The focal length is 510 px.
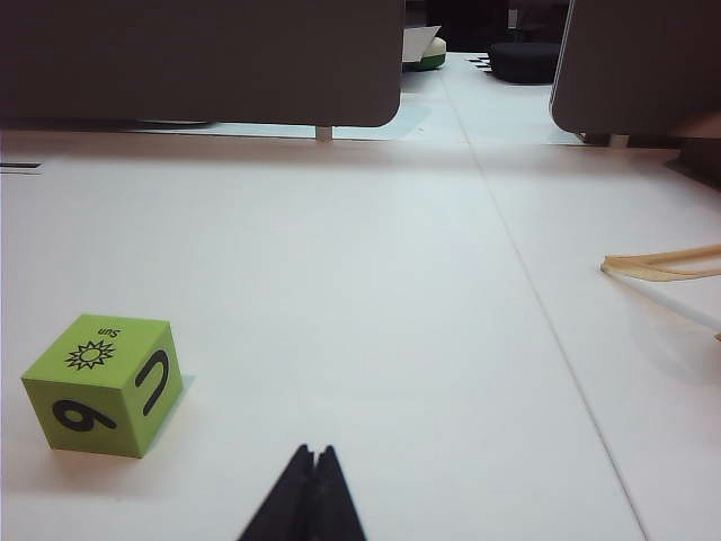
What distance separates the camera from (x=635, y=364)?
335mm

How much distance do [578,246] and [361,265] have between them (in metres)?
0.203

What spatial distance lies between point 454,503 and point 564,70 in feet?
1.957

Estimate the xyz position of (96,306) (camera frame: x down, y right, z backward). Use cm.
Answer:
(2.7, -19.6, -37.2)

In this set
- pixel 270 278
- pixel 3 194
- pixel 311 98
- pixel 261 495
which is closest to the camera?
pixel 261 495

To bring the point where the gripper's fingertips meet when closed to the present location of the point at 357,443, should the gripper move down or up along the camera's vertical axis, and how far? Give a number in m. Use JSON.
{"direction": "down", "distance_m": 0.056}

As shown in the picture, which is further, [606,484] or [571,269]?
[571,269]

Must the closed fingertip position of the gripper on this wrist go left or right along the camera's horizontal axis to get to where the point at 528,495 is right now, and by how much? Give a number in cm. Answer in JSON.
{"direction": "right", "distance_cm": 8.8}

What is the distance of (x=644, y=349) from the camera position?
348mm

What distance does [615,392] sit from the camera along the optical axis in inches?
12.30

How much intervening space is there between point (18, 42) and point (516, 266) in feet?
2.170

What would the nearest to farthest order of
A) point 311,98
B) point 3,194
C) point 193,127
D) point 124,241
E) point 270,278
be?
point 270,278 < point 124,241 < point 3,194 < point 311,98 < point 193,127

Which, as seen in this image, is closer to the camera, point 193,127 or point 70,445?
point 70,445

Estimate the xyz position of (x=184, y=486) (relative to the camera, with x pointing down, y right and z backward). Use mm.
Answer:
(106, -89, -250)

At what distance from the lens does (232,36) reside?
2.077 ft

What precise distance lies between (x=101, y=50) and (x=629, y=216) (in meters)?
0.650

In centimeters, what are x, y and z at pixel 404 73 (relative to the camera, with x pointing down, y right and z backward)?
(-42.7, 8.3, -112.4)

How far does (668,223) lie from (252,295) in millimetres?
415

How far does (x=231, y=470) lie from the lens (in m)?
0.259

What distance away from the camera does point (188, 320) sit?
1.184 ft

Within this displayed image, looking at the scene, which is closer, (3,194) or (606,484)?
(606,484)

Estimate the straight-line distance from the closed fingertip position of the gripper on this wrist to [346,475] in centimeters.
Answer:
17.5

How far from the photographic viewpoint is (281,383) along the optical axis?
31.1 centimetres

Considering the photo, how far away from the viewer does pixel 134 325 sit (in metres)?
0.277

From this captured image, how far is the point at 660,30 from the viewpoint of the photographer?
63.1 cm

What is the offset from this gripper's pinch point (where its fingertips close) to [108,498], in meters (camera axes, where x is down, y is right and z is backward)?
(0.072, -0.113, -0.148)

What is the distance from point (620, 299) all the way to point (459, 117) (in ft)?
1.673
